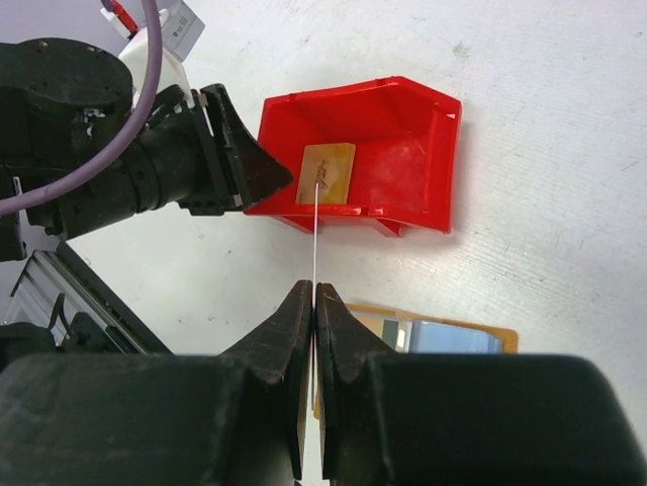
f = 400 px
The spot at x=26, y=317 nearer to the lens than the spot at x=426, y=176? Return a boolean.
False
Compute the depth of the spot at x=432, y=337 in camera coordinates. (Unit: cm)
Around 32.8 cm
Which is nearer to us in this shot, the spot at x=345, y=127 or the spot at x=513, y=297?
The spot at x=513, y=297
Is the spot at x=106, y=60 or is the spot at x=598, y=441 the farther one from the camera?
The spot at x=106, y=60
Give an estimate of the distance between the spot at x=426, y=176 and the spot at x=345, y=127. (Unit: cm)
Around 10.9 cm
